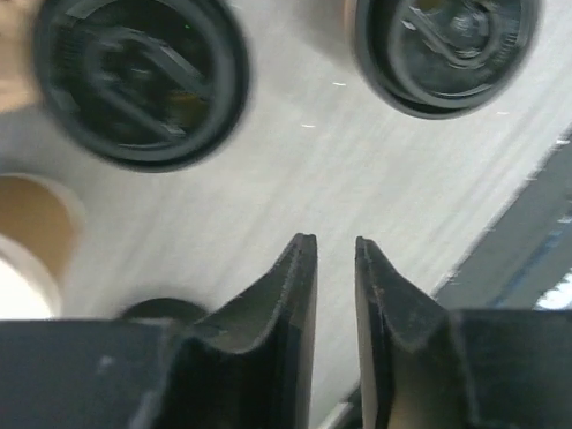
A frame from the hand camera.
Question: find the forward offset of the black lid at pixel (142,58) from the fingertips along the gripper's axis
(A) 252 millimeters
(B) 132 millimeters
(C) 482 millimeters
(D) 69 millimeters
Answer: D

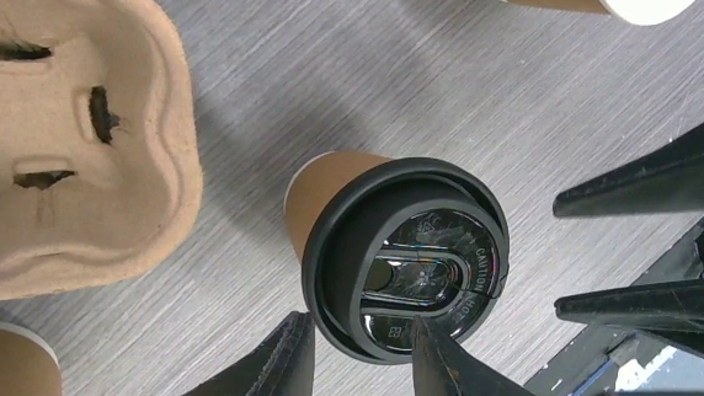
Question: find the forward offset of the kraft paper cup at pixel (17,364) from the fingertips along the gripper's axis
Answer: 16 millimeters

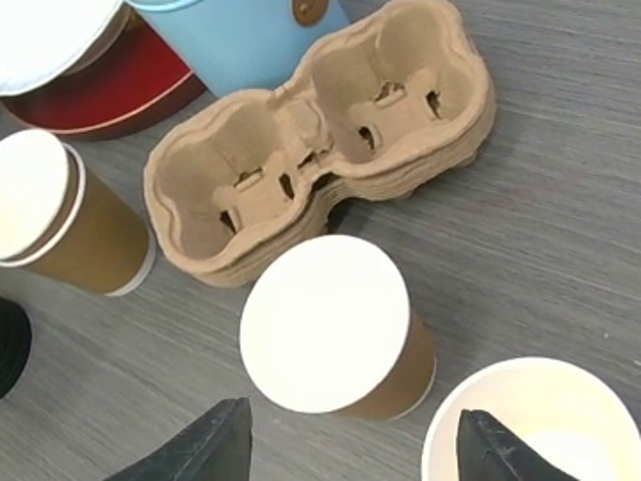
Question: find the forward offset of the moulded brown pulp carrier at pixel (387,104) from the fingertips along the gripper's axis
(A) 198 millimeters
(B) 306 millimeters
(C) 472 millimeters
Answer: B

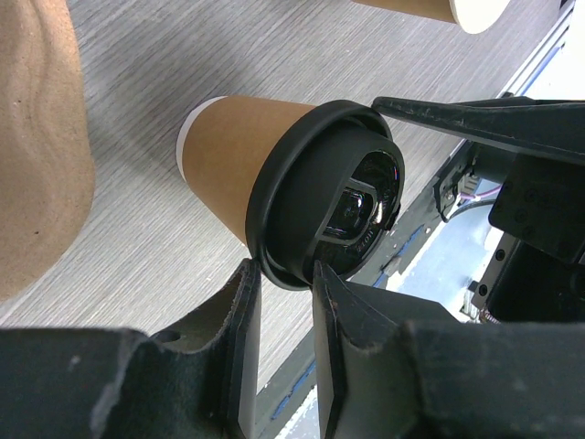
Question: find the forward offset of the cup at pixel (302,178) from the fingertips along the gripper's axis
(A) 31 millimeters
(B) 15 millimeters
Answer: B

